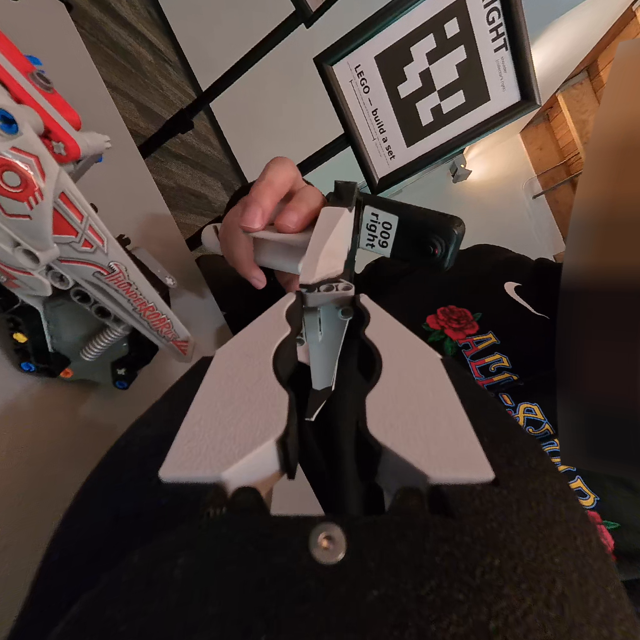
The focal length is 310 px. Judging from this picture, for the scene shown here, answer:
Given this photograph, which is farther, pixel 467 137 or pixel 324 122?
pixel 324 122

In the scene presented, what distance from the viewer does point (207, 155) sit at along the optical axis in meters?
2.298

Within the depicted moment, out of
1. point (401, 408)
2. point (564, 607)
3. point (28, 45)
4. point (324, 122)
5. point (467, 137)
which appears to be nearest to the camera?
point (564, 607)

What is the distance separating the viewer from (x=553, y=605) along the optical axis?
41 mm

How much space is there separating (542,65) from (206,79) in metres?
2.595

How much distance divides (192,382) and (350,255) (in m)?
0.173

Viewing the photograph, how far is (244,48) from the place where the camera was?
97.97 inches

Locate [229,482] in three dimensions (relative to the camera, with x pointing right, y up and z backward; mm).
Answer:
(-18, -33, -63)

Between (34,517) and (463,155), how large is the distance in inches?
167.21

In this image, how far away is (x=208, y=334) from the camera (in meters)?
0.261

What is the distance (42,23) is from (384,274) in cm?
38.0

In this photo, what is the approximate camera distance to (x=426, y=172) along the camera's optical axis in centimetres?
352.0

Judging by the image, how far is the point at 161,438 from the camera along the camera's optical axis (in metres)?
0.071

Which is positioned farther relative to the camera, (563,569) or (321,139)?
(321,139)

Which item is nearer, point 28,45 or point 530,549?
point 530,549

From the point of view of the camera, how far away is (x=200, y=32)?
2.555m

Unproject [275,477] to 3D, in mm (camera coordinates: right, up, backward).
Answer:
(-10, -37, -72)

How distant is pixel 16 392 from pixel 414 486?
0.539 feet

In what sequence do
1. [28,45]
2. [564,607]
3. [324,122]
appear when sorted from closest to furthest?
1. [564,607]
2. [28,45]
3. [324,122]

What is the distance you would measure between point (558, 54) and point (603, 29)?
1.246 feet

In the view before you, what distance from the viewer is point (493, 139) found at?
131.99 inches

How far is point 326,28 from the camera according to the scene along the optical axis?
2.337m

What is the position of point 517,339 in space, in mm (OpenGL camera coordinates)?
(218, -22, -335)
